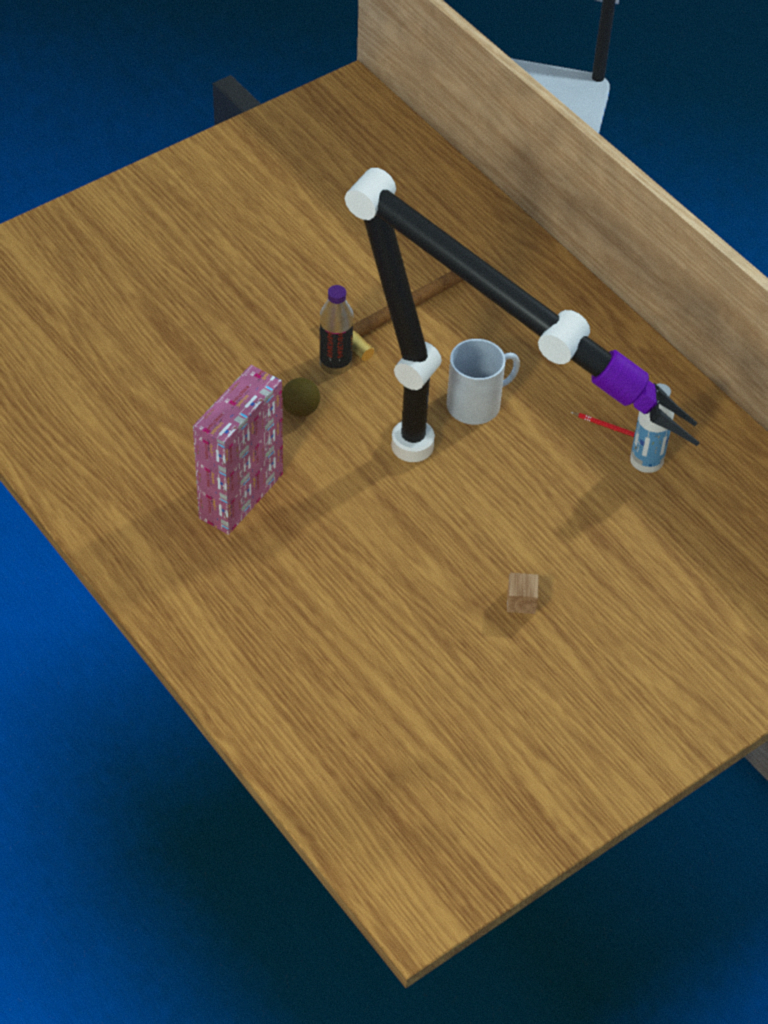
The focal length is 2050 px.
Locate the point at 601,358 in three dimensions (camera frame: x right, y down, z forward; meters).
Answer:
(0.305, -0.216, 2.872)

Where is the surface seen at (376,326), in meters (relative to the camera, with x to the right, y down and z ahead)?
(-0.013, -0.316, 3.483)

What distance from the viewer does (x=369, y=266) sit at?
359.0cm

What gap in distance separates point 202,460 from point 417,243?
0.479 m

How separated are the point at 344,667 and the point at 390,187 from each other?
71.5 cm

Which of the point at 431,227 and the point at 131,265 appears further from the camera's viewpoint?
the point at 131,265

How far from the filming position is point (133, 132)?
502.8 centimetres

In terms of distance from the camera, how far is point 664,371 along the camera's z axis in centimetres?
345.9

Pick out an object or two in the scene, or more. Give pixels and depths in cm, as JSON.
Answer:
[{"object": "block", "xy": [522, 593], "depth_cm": 310.9}, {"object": "mug", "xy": [477, 380], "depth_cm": 328.7}]

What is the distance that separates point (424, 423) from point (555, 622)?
394mm

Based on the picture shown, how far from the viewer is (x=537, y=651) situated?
3098mm

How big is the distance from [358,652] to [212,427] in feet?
1.324

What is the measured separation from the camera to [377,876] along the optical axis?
9.367 feet

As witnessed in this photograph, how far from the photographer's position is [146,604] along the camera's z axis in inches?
123.17

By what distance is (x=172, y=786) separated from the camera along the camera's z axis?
389.7cm

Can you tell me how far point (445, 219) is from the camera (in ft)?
12.037

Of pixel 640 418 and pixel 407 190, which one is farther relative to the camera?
pixel 407 190
